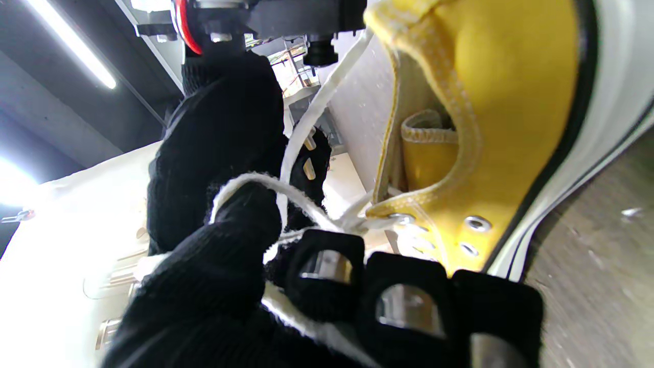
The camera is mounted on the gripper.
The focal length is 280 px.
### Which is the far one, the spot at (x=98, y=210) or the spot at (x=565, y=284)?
The spot at (x=98, y=210) is further away.

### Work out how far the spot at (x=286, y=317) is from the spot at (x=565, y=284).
I'd say 5.1 in.

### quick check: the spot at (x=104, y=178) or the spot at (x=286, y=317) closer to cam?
The spot at (x=286, y=317) sits closer.

